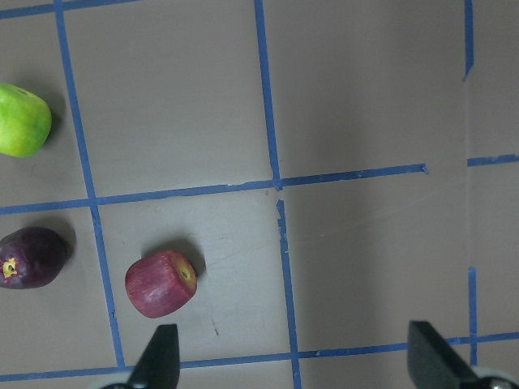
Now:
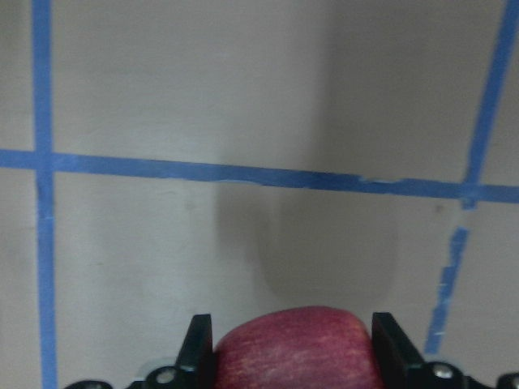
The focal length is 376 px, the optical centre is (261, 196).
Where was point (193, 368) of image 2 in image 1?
on the gripper
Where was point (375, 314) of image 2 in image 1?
on the gripper
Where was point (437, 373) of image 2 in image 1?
on the gripper
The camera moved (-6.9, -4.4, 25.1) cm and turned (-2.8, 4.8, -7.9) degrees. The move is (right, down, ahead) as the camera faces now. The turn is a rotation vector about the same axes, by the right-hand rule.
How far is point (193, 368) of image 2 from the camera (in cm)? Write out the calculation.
In image 1: it moves with the camera, so can't triangulate
Depth by eye ≈ 11.6 cm
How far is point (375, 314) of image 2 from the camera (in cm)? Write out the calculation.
In image 1: it moves with the camera, so can't triangulate
Depth by eye ≈ 14.9 cm
